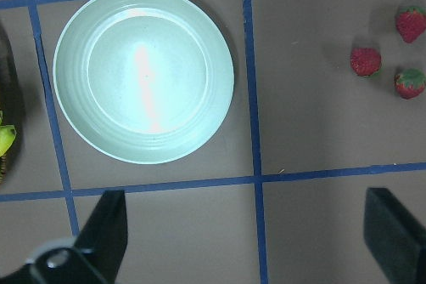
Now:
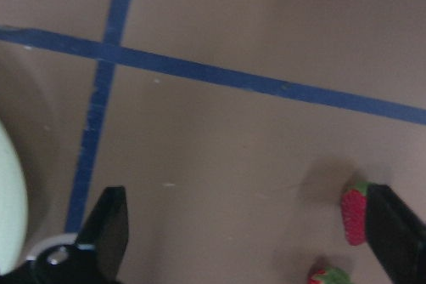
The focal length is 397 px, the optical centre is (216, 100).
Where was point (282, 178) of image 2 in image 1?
[355, 22]
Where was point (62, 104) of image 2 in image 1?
[230, 12]
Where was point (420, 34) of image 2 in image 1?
out of view
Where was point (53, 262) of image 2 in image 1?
on the gripper
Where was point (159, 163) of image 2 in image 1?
[285, 31]
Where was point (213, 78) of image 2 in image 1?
out of view
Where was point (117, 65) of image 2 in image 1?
out of view
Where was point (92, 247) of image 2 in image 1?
on the gripper
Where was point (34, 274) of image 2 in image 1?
on the gripper
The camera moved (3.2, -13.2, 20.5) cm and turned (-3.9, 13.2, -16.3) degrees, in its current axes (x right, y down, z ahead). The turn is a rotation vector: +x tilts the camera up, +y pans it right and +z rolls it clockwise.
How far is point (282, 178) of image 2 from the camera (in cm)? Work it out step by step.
In image 1: (355, 22)
Lens distortion: small
Without the rotation = (355, 22) rotated by (3.9, -13.2, 16.3) degrees = (280, 27)
Disparity in y = 27 - 178 = -151 px
Pixels from centre = 27 - 100 = -73 px
Depth = (focal length * move down - pixels from centre * move ahead) / disparity = (397 * (-13.2) - (-73) * 20.5) / (-151) = (-5240.4 - (-1496.5)) / (-151) = -3743.9 / (-151) = 24.8 cm
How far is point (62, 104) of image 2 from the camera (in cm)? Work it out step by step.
In image 1: (230, 12)
Lens distortion: small
Without the rotation = (230, 12) rotated by (3.9, -13.2, 16.3) degrees = (167, -23)
Disparity in y = -23 - 104 = -127 px
Pixels from centre = -23 - 100 = -123 px
Depth = (focal length * move down - pixels from centre * move ahead) / disparity = (397 * (-13.2) - (-123) * 20.5) / (-127) = (-5240.4 - (-2521.5)) / (-127) = -2718.9 / (-127) = 21.4 cm
